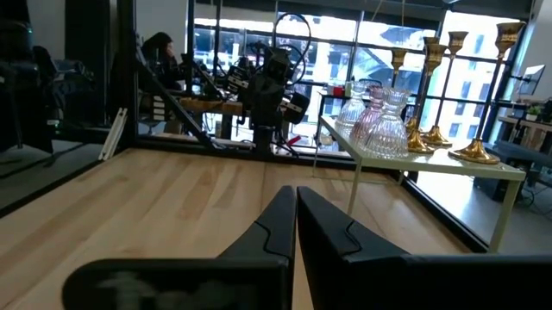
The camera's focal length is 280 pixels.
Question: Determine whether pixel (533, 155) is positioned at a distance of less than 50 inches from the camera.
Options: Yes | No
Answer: No

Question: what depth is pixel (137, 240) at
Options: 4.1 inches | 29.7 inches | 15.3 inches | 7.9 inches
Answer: 15.3 inches

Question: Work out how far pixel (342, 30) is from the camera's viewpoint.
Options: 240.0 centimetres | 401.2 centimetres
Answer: 401.2 centimetres

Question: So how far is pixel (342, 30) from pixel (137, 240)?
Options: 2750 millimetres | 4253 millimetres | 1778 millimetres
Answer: 4253 millimetres

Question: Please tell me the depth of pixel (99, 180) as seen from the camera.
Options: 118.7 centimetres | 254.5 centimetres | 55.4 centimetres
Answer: 55.4 centimetres

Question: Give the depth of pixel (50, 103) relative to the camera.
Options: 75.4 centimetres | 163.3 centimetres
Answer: 75.4 centimetres

